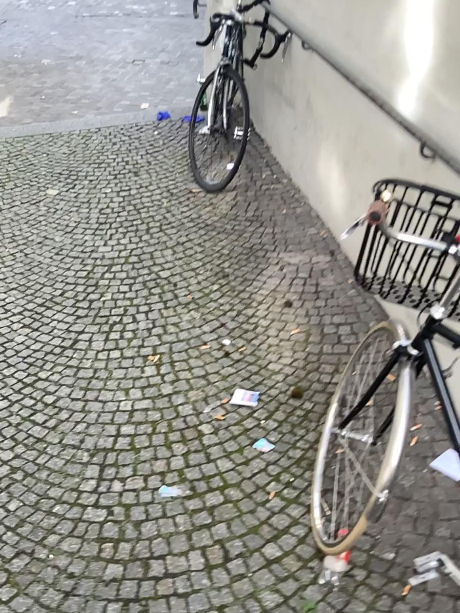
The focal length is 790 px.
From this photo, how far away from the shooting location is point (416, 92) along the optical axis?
280 cm

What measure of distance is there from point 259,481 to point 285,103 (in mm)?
2729

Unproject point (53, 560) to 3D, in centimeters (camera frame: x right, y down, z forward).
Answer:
(-53, 76, 231)

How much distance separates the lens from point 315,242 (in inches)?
158

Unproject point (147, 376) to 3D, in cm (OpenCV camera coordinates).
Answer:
(-33, 28, 312)

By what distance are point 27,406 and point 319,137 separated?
2.07 m

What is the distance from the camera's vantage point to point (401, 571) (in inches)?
86.1

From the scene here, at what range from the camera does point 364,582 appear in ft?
7.12

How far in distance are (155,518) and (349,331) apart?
1228mm

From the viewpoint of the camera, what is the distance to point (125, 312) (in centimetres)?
355

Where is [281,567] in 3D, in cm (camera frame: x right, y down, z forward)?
(15, 75, 224)

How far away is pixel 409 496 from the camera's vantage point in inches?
95.4

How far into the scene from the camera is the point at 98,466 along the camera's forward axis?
8.74ft

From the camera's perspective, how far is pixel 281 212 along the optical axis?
4.36m

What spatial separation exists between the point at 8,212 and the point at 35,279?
2.96 feet

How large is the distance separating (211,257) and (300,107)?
1.02 m

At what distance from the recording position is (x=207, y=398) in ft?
9.72
